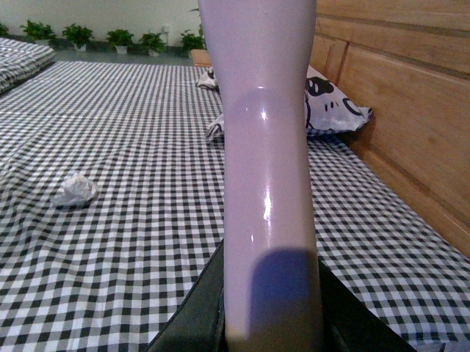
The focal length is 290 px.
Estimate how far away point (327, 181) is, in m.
0.66
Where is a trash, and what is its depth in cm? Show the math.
Location: (74, 188)
Opposite edges: (68, 206), (87, 177)
Size in the image = sqrt((87 - 68)**2 + (206 - 177)**2) = 35 px
Actual size ~ 6.1 cm
Distance from the camera = focal length * actual size / size in the image = 290 * 6.1 / 35 = 50.5 cm
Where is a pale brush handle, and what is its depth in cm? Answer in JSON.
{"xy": [267, 169], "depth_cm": 7.7}
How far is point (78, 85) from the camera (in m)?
1.07
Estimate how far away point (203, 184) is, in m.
0.59
